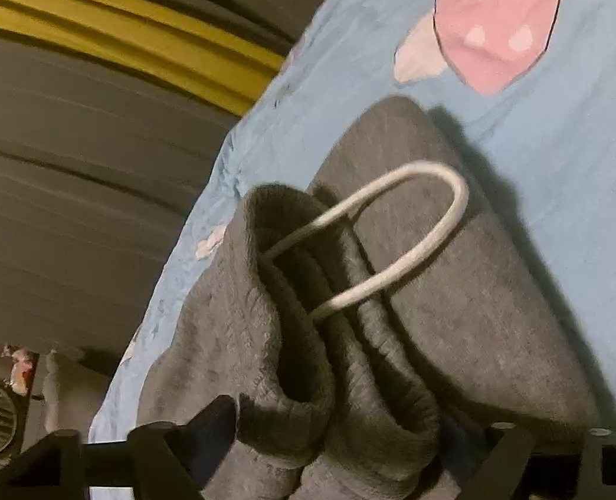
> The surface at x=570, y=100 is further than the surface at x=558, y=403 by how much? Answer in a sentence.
From the camera, the surface at x=570, y=100 is more distant than the surface at x=558, y=403 by 0.057 m.
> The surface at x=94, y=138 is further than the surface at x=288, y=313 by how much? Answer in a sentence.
From the camera, the surface at x=94, y=138 is more distant than the surface at x=288, y=313 by 1.021 m.
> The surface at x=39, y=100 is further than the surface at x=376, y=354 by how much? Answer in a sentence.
From the camera, the surface at x=39, y=100 is more distant than the surface at x=376, y=354 by 0.911 m.
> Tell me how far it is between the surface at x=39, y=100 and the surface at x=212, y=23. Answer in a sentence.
In the real scene, the surface at x=39, y=100 and the surface at x=212, y=23 are separated by 0.538 m, point to point.
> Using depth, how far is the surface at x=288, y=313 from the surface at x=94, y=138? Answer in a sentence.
The distance separating the surface at x=288, y=313 and the surface at x=94, y=138 is roughly 1.250 m.
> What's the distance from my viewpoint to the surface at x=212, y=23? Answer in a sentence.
The depth at the surface at x=212, y=23 is 1.032 m.
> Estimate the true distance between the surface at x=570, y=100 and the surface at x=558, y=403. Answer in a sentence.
Between the surface at x=570, y=100 and the surface at x=558, y=403, the distance is 0.129 m.
